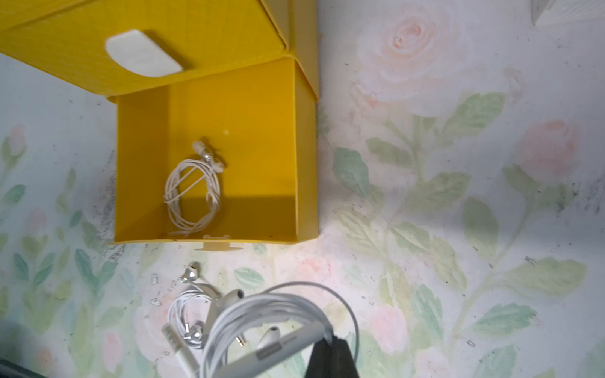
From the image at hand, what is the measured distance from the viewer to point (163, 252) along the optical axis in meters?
0.308

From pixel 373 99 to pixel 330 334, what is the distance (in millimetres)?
213

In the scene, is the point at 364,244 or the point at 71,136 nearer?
the point at 364,244

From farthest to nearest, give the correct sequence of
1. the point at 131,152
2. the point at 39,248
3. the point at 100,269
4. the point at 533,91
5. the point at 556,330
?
the point at 39,248 > the point at 100,269 > the point at 131,152 > the point at 533,91 > the point at 556,330

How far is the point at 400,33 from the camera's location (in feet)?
0.809

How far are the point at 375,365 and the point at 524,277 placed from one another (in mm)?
141

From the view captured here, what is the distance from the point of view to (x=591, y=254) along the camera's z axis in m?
0.172

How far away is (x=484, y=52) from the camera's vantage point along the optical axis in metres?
0.219

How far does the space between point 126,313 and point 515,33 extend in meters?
0.487

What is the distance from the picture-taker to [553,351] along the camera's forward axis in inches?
6.72

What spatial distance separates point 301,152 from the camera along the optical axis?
0.682 ft

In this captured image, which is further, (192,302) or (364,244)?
(192,302)

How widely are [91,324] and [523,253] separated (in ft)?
1.561

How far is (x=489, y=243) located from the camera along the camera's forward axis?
196 millimetres

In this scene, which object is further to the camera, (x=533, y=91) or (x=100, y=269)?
(x=100, y=269)

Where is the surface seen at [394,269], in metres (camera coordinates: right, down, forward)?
(0.083, 0.068, 0.218)

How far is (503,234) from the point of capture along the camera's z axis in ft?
0.635

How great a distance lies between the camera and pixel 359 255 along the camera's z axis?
0.755 feet

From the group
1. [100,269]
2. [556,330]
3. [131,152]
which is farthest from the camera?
[100,269]

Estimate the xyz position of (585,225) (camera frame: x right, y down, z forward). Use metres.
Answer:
(0.220, 0.026, 0.176)

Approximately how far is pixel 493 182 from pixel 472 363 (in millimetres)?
140

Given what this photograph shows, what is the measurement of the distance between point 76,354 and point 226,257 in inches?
9.62

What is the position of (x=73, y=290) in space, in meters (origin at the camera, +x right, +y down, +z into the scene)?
(-0.295, 0.124, 0.349)
